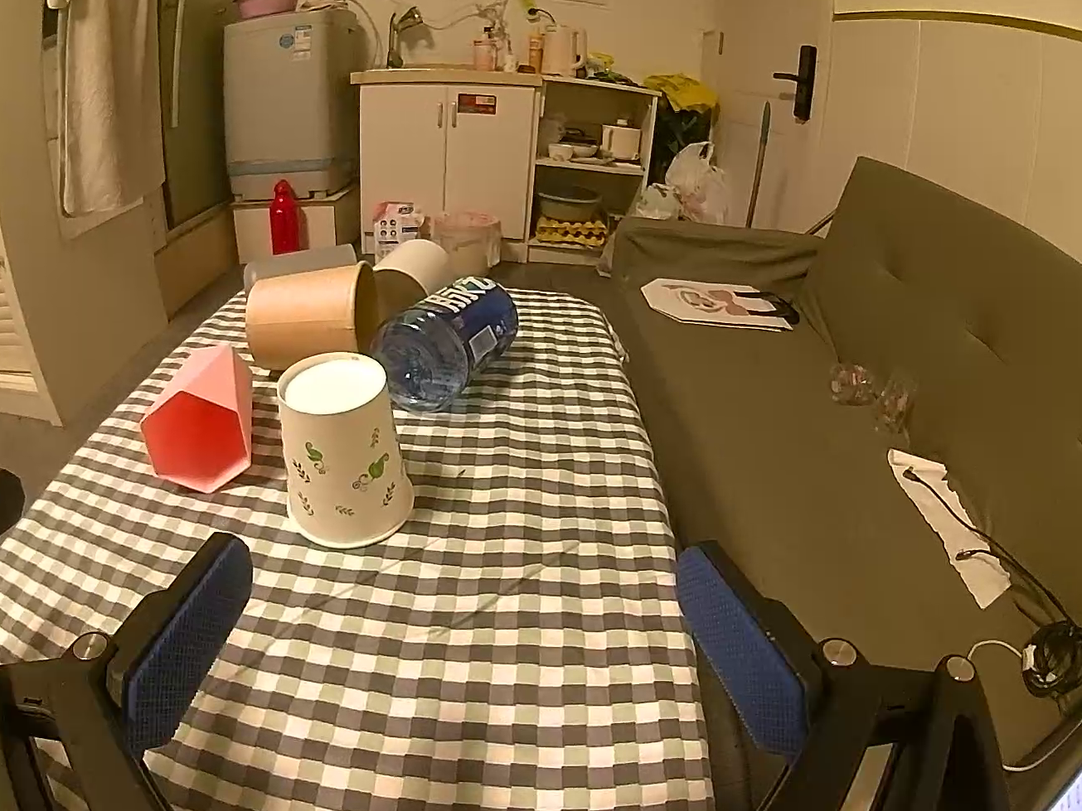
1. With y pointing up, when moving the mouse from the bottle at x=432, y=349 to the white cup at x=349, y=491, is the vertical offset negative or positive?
Negative.
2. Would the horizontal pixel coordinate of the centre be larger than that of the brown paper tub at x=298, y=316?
Yes.
